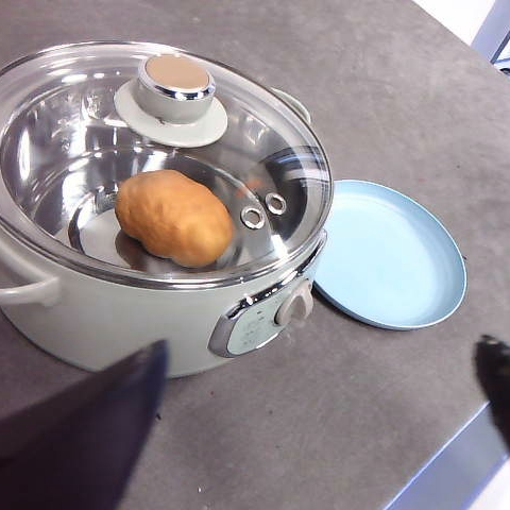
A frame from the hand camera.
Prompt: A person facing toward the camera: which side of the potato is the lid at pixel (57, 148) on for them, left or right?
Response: Right.

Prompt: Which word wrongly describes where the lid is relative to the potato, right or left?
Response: Right.

